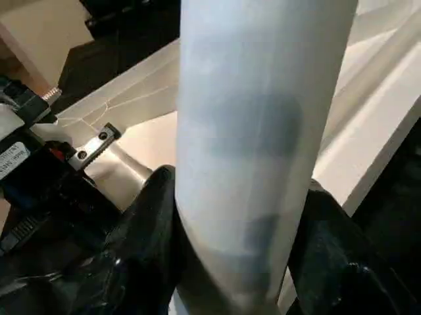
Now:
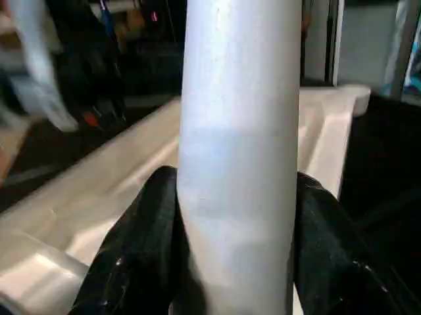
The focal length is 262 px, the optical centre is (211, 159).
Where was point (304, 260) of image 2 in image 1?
on the gripper
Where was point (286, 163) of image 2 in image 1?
moved
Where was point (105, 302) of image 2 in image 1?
on the gripper
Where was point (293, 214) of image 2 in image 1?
on the gripper
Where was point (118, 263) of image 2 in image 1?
on the gripper
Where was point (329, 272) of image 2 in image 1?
on the gripper
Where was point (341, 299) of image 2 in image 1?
on the gripper
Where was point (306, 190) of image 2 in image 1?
on the gripper
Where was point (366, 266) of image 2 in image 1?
on the gripper
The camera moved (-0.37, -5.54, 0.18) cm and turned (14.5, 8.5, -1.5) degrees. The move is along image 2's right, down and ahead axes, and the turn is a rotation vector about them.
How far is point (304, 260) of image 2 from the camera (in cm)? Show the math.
Match in image 1: it moves with the camera, so can't triangulate
Estimated depth ≈ 7.6 cm
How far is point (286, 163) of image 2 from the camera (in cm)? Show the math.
Match in image 1: it moved, so can't triangulate
Estimated depth ≈ 7.8 cm
